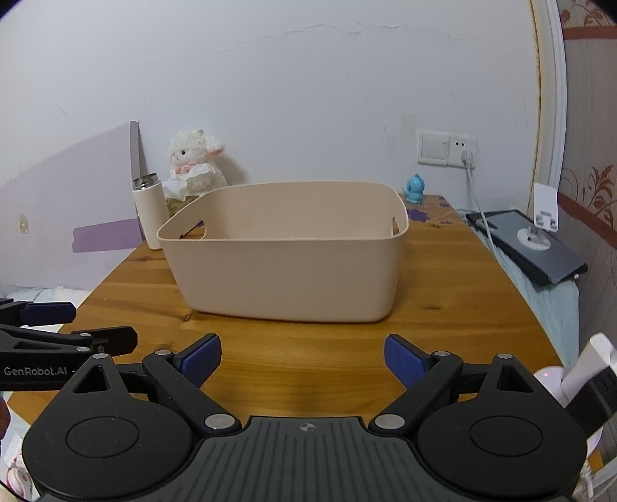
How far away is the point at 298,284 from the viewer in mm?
302

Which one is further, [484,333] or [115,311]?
[115,311]

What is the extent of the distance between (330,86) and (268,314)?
591 mm

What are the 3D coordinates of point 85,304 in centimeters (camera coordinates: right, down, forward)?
(-40.2, 6.0, 41.1)

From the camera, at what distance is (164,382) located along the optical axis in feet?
0.230

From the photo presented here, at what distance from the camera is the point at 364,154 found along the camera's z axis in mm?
702

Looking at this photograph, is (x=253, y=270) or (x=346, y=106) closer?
(x=253, y=270)

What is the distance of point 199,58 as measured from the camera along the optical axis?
22.79 inches

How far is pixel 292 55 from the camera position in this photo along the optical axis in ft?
1.870

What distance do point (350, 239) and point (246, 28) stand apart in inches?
26.65

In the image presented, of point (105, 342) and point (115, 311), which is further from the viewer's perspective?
point (115, 311)

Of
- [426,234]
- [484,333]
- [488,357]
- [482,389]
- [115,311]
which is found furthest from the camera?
[426,234]

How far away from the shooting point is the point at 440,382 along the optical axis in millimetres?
73

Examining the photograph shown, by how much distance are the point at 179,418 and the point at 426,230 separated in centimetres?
57.1

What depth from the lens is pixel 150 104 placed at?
2.144 feet

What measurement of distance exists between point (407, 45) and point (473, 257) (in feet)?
1.792

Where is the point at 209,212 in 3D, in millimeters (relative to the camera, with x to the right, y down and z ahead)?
(-159, -97, 453)

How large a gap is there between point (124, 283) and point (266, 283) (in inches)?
13.06

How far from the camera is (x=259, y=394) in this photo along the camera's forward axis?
0.265 meters

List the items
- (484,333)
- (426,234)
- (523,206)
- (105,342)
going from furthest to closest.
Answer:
(523,206)
(426,234)
(484,333)
(105,342)

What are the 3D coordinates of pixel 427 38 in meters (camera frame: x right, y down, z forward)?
(0.308, -0.588, 0.499)

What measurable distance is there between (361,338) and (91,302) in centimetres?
46.4

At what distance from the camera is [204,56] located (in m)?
0.576
